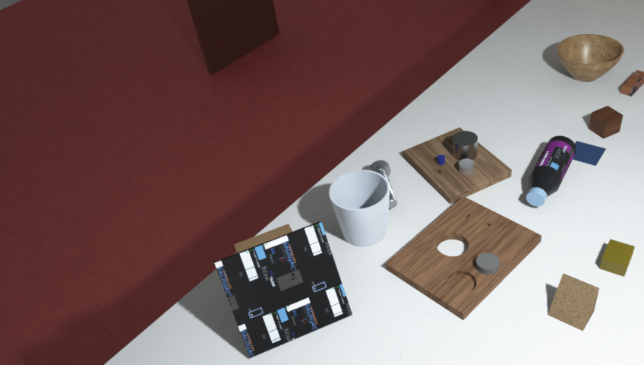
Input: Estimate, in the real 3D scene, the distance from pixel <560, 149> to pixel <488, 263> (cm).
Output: 28 centimeters
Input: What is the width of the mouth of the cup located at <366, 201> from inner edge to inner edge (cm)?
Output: 9 centimeters
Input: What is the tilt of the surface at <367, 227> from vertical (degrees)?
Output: 7°
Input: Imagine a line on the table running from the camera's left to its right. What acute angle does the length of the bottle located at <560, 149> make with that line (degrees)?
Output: 58°
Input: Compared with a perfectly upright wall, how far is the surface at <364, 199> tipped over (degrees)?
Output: 7°
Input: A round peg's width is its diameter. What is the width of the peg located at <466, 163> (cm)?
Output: 3 centimeters
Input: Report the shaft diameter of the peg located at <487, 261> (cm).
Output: 3 centimeters
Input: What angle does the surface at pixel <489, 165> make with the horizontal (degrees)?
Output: 0°
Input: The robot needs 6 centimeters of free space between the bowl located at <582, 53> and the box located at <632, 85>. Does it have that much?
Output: no
